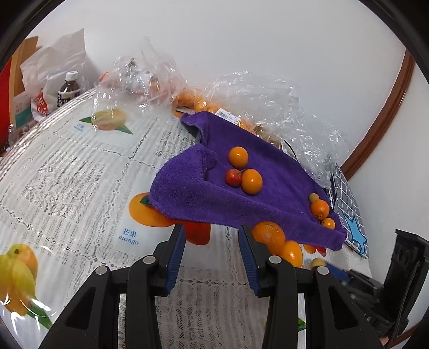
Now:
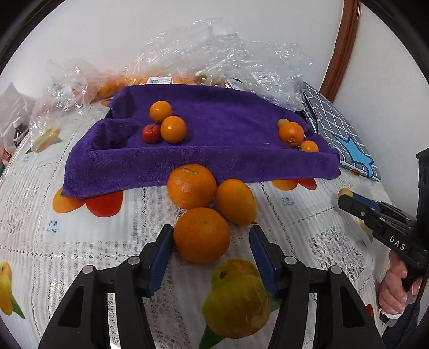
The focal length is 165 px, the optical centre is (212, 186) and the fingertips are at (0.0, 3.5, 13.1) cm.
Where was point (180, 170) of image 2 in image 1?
[268, 226]
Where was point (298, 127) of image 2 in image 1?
[326, 206]
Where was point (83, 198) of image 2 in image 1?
[173, 218]
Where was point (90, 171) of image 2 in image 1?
[190, 197]
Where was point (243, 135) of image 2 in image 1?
[288, 201]
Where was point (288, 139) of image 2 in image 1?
[318, 213]
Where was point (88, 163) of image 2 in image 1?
[195, 190]
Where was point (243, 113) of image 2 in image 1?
[288, 179]
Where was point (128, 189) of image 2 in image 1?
[214, 224]
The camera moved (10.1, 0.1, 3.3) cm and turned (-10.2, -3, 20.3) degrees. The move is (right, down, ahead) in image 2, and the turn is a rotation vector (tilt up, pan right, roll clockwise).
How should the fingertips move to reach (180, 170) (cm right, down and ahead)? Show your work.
Match in image 1: (268, 226)
Lens distortion: small
Without the rotation = (268, 226) rotated by (10.2, 3, -20.3) degrees = (282, 174)
Parallax in x = 282 − 180 = 102 px
Pixels from centre = 282 − 212 = 70 px
Depth = (focal length × move right − pixels from centre × move ahead) / parallax = (165 × 10.1 − 70 × 3.3) / 102 = (1666.5 − 231) / 102 = 1435.5 / 102 = 14.1 cm
Right of the camera = (x − centre x) × depth / focal length = (180 − 212) × 14.1 / 165 = -2.7 cm
Down from the camera = (y − centre y) × depth / focal length = (170 − 186) × 14.1 / 165 = -1.4 cm
From the fingertips = (right, down, depth) − fingertips = (-2.7, -1.4, 14.1) − (0.0, 3.5, 13.1) = (-2.7, -4.9, 1.0) cm
Between the fingers? no
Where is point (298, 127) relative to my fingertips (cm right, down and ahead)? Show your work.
Match in image 1: (326, 206)
Lens distortion: too large to triangulate
Estimated depth ≈ 22.2 cm
Right of the camera ≈ 13.6 cm
Down from the camera ≈ -9.3 cm
From the fingertips = (right, down, depth) − fingertips = (13.6, -9.3, 22.2) − (0.0, 3.5, 13.1) = (13.6, -12.8, 9.1) cm
Between the fingers? no
